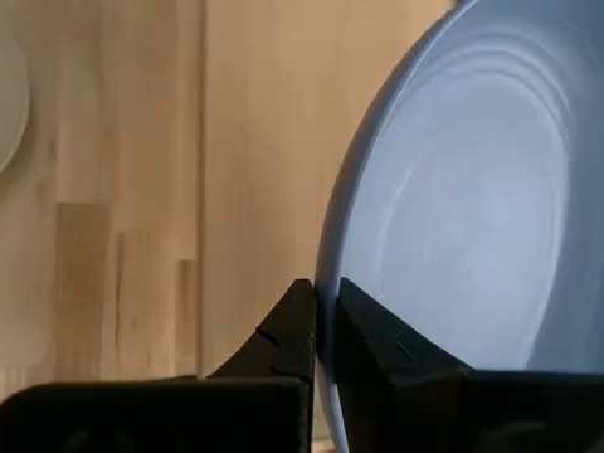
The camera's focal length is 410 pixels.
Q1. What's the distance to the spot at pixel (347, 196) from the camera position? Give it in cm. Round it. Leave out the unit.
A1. 10

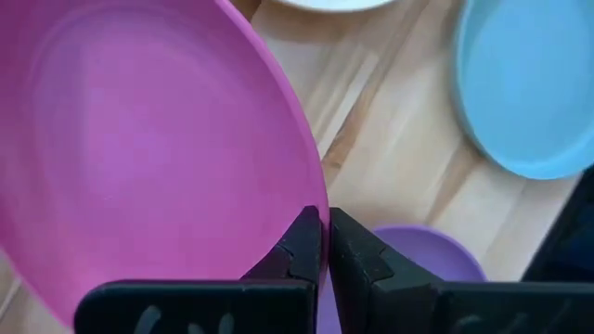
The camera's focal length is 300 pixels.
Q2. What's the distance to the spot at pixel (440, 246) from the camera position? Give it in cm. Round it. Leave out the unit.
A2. 24

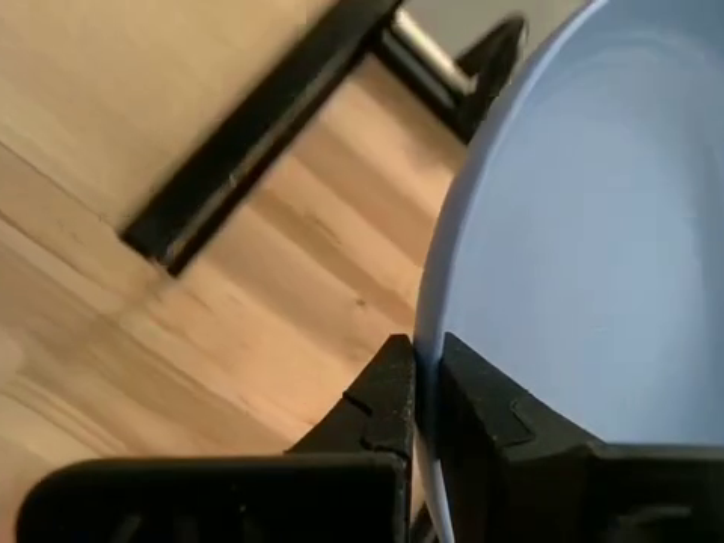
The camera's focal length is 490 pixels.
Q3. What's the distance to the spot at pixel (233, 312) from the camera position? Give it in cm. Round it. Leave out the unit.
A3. 31

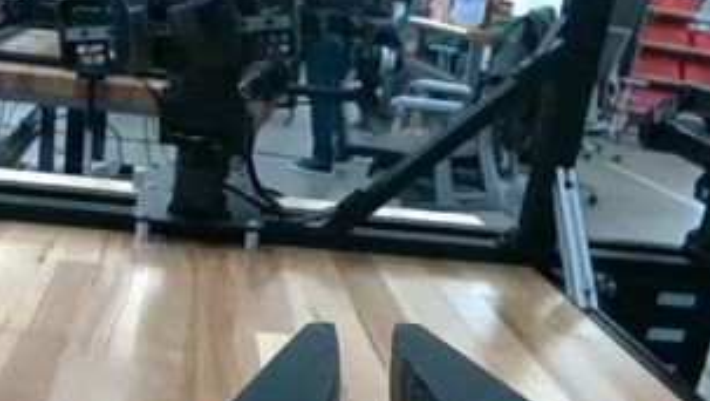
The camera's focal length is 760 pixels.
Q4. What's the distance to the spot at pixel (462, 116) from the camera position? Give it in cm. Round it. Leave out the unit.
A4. 79

